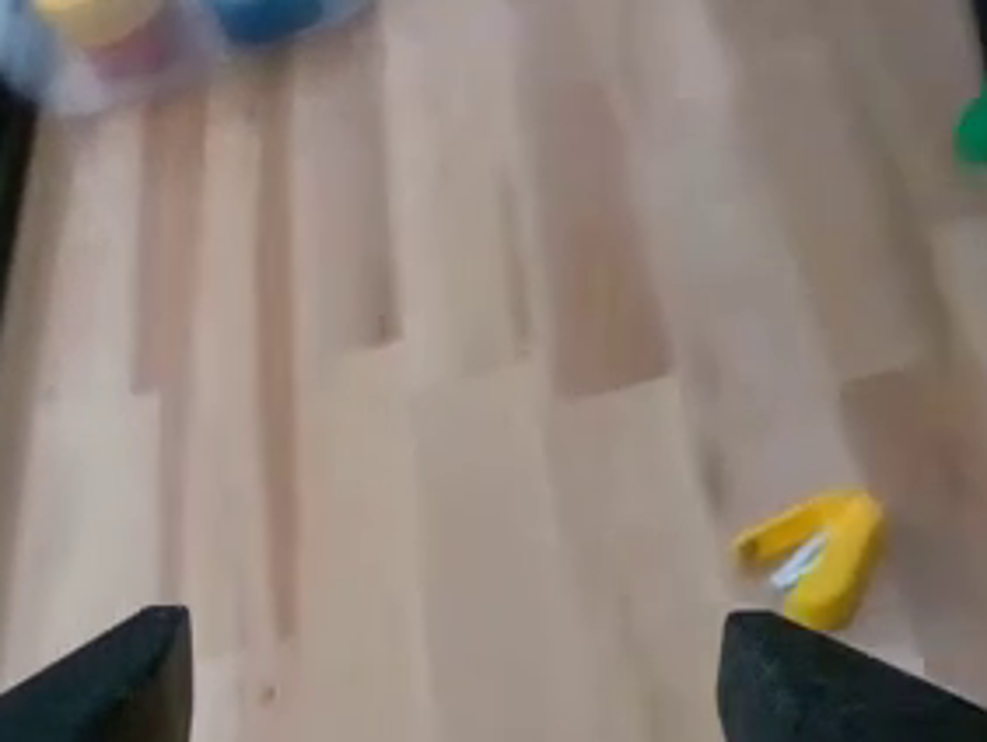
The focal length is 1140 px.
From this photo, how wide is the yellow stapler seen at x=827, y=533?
The yellow stapler seen at x=827, y=533: about 0.035 meters.
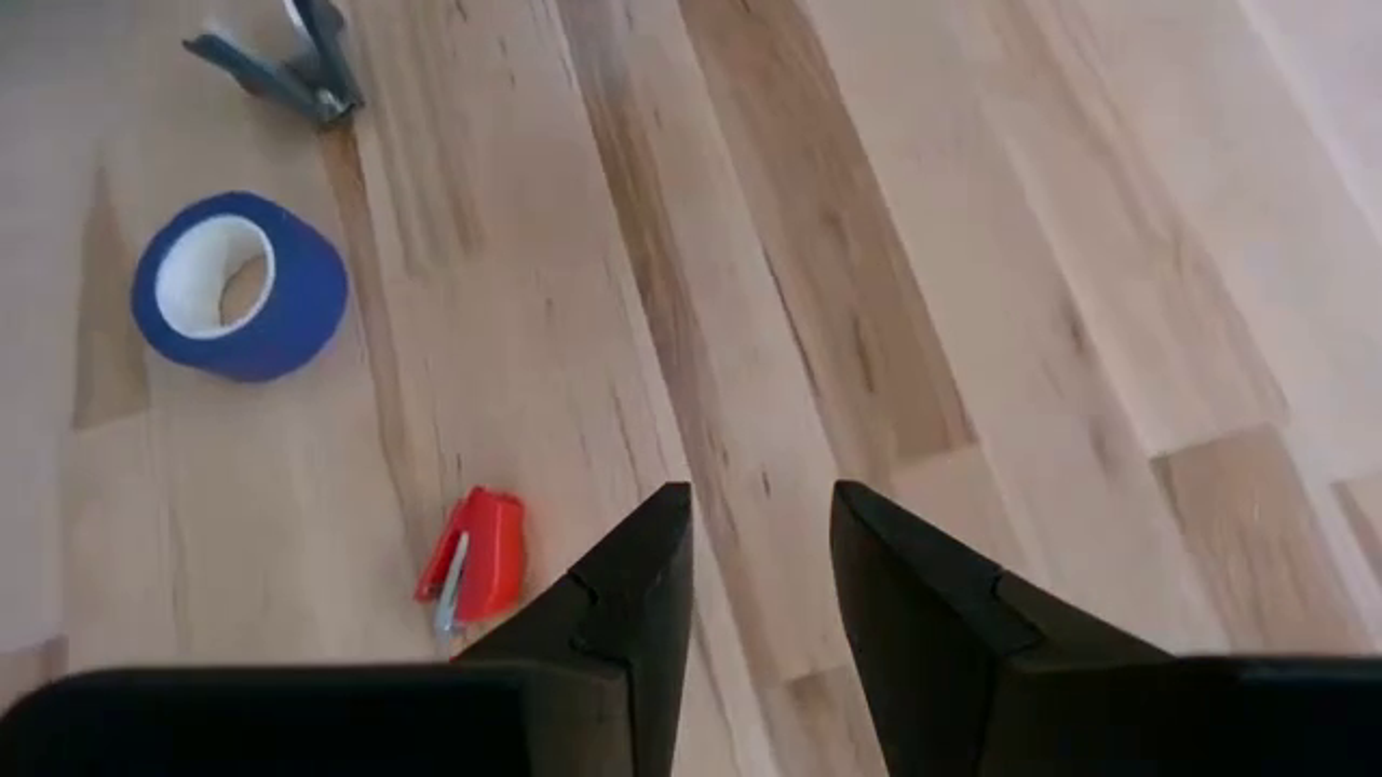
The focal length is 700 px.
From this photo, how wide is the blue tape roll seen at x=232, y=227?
The blue tape roll seen at x=232, y=227: about 0.067 meters.
